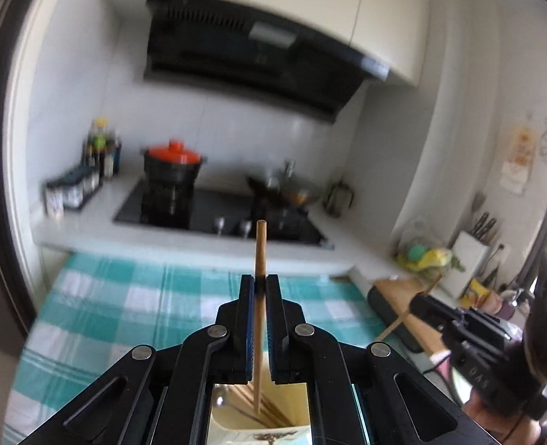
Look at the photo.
the wok at (287, 191) depth (from camera): 82.4 cm
the black hob at (219, 210) observed depth: 89.8 cm
the wooden cutting board at (404, 293) ↔ the metal spoon at (221, 397) distance: 63.2 cm
measured depth of the red lid at (173, 153): 74.3 cm
distance from camera to the metal spoon at (221, 397): 27.9 cm
the surface at (167, 343) vs the wooden cutting board at (404, 293) farther: the wooden cutting board at (404, 293)
